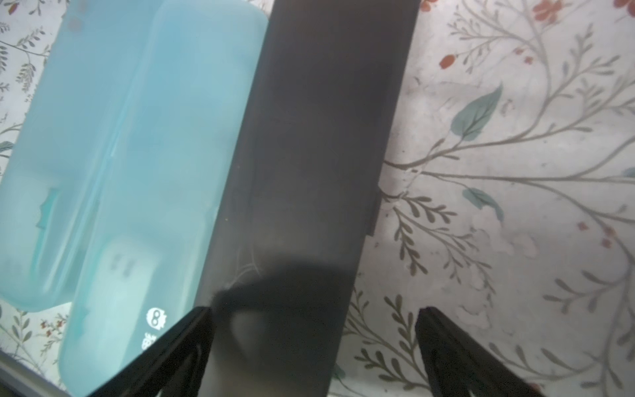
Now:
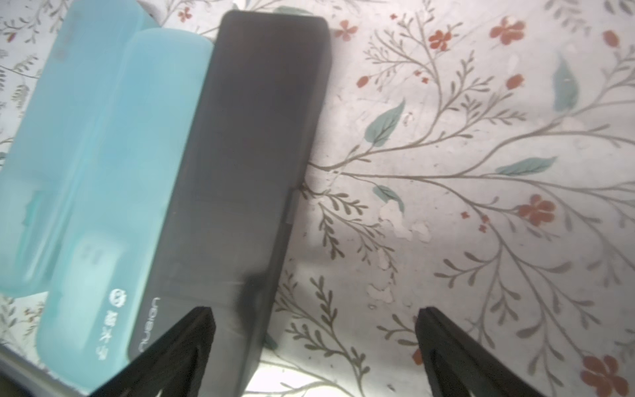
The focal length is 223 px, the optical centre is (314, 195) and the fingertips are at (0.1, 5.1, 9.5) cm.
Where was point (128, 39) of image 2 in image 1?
[157, 8]
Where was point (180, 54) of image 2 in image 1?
[225, 26]
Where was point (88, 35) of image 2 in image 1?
[107, 3]
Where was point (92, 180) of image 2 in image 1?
[119, 176]
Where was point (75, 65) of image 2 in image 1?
[92, 39]
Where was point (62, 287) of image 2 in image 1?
[88, 302]
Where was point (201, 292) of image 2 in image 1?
[262, 310]
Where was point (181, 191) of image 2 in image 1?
[234, 192]
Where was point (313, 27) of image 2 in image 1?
out of view
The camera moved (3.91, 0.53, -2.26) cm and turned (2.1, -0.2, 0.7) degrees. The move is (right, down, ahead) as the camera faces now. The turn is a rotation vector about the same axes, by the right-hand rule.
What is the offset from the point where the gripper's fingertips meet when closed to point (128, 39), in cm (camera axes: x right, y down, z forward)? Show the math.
In image 1: (157, 8)
Lens distortion: small
With the camera's turn undone = (157, 8) rotated by (-2.1, 0.2, -0.7) degrees = (161, 24)
Disparity in x = 161 - 128 = 33 px
Pixels from centre = 161 - 314 = -153 px
Depth = (focal length · move right - pixels from centre · move ahead) / disparity = (223 · 3.91 - (-153) · (-2.26)) / 33 = (871.93 - 345.78) / 33 = 526.15 / 33 = 15.9 cm
Right of the camera ≈ -13.4 cm
Down from the camera ≈ -10.5 cm
Offset = (right, down, depth) - fingertips = (-13.4, -10.5, 15.9) - (0.1, 5.1, 9.5) = (-13.5, -15.6, 6.4) cm
Between the fingers? no
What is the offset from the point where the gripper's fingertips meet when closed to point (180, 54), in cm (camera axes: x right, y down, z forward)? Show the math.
In image 1: (225, 26)
Lens distortion: small
With the camera's turn undone = (225, 26) rotated by (-2.1, 0.2, -0.7) degrees = (226, 40)
Disparity in x = 226 - 180 = 46 px
Pixels from centre = 226 - 314 = -88 px
Depth = (focal length · move right - pixels from centre · move ahead) / disparity = (223 · 3.91 - (-88) · (-2.26)) / 46 = (871.93 - 198.88) / 46 = 673.05 / 46 = 14.6 cm
Right of the camera ≈ -8.8 cm
Down from the camera ≈ -8.7 cm
Offset = (right, down, depth) - fingertips = (-8.8, -8.7, 14.6) - (0.1, 5.1, 9.5) = (-8.9, -13.8, 5.1) cm
Between the fingers? no
